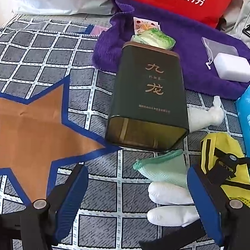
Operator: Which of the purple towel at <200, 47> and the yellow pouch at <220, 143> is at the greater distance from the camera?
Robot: the purple towel
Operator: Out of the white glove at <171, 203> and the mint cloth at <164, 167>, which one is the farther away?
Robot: the mint cloth
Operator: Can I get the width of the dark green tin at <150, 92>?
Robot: 7.7 cm
